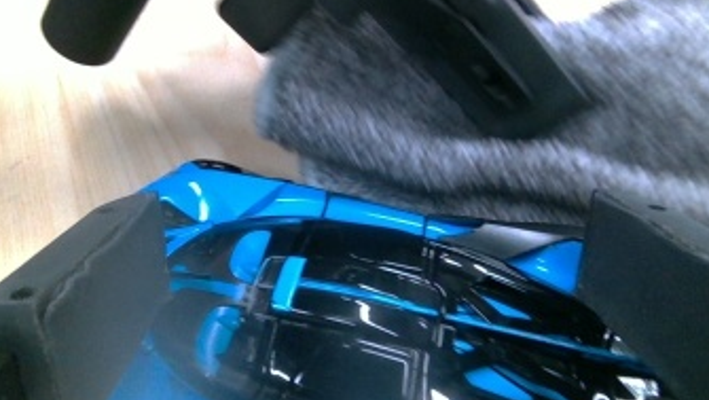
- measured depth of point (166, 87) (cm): 17.2
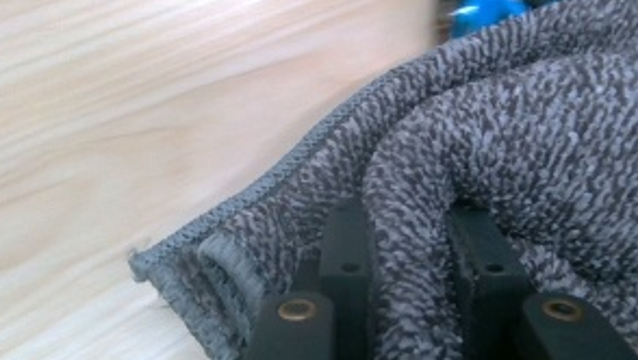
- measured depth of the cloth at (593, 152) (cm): 8.6
